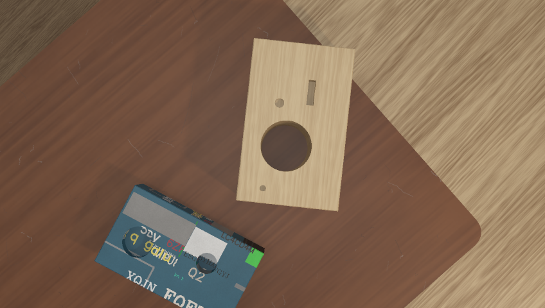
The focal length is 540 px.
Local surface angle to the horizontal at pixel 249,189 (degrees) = 0 deg
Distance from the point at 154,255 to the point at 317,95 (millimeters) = 151 mm
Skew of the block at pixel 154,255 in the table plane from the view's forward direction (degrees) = 61 deg
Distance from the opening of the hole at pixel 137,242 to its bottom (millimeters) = 7 mm
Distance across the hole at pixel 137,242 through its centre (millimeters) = 21 mm
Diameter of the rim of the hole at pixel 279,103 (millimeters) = 6 mm
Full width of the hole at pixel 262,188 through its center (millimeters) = 4 mm
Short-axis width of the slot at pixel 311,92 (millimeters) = 5 mm
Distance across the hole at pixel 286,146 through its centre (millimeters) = 33 mm
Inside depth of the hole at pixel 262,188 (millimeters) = 3 mm
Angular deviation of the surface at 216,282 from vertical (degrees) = 90 deg
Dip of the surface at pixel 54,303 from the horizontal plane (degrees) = 0 deg
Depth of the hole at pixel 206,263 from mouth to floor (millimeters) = 12 mm
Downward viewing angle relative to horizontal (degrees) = 89 deg
